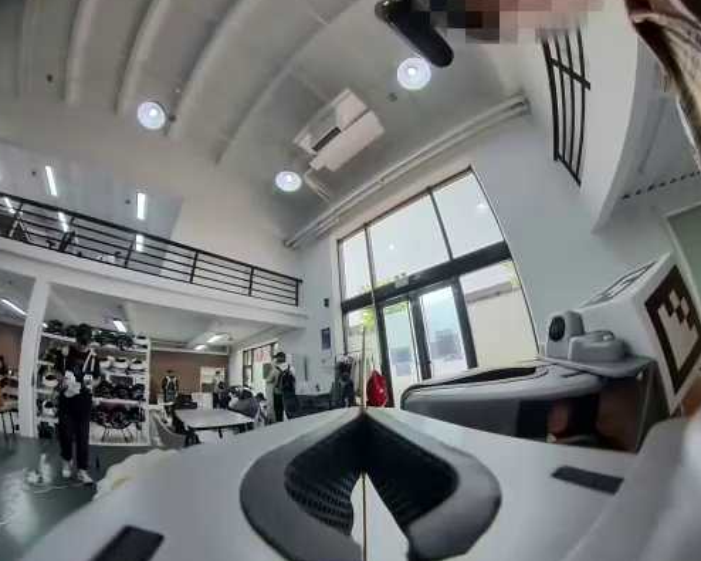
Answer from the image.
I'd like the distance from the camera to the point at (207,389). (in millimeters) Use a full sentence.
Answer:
The point at (207,389) lies at roughly 6135 millimeters from the camera.
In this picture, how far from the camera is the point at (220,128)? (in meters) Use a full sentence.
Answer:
Measured from the camera, the point at (220,128) is 4.082 meters away.
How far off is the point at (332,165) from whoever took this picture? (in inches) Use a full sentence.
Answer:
From the viewpoint of this photo, the point at (332,165) is 170.7 inches away.
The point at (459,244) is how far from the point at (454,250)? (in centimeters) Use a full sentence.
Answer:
The segment joining the point at (454,250) and the point at (459,244) has a length of 12.3 centimeters.
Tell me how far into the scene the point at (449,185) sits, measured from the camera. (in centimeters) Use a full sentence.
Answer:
Relative to the camera, the point at (449,185) sits at a depth of 388.5 centimeters.
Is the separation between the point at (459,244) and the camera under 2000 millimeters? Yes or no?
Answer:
No
